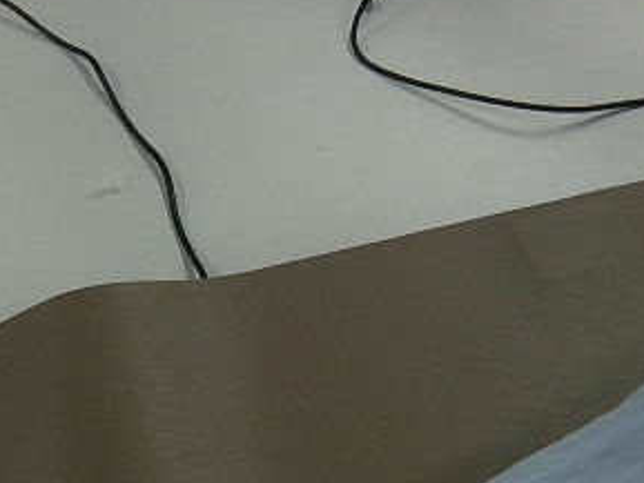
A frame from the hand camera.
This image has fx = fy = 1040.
straight-line distance the spot at pixel (252, 107) to the spot at pixel (522, 312) (inches) = 10.3
the spot at pixel (99, 18) depth value (inches) = 24.4
the spot at pixel (640, 392) camera range (inches) = 12.4
farther of the spot at pixel (52, 359) and the spot at pixel (252, 107) = spot at pixel (252, 107)
excess range of the spot at pixel (431, 161) relative to the spot at pixel (547, 308) (inches) = 7.4
